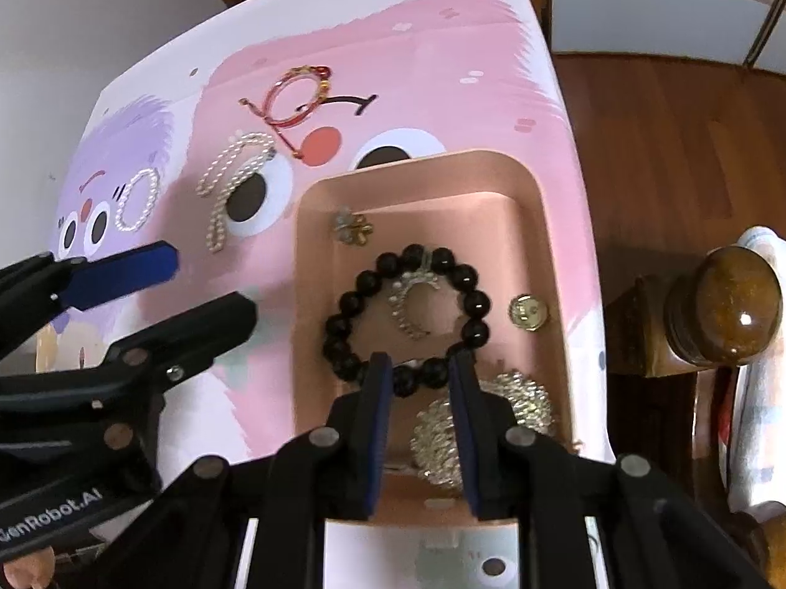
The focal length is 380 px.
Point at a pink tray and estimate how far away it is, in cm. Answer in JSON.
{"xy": [517, 251], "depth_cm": 20.8}
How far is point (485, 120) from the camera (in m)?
0.237
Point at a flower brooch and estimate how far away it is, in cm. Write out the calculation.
Pixel: (350, 227)
Opposite edges: (334, 224), (371, 234)
Span in the image = sqrt((371 - 334)**2 + (234 - 224)**2) = 38 px
Real span ~ 2.4 cm
Depth = focal length * real span / span in the image = 380 * 2.4 / 38 = 24.0 cm
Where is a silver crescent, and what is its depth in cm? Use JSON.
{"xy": [399, 302], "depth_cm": 20.9}
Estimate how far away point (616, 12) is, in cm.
78.3
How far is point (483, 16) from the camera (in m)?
0.265
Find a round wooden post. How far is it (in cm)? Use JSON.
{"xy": [726, 303], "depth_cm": 25.1}
